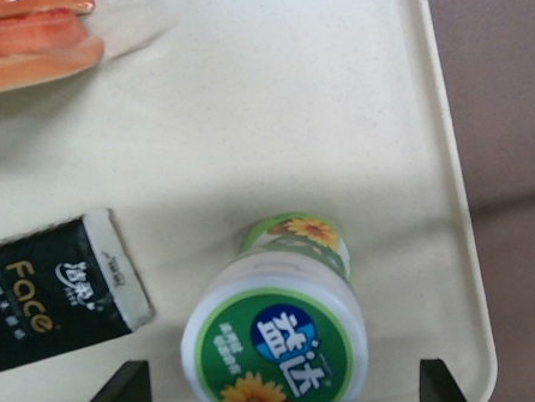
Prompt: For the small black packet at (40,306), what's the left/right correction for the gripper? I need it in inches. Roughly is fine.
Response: Left 4 inches.

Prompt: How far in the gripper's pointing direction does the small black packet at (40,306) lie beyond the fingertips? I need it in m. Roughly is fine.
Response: 0.03 meters.

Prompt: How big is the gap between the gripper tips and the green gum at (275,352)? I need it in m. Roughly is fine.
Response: 0.03 meters.

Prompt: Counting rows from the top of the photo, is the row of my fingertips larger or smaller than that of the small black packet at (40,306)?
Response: Larger.

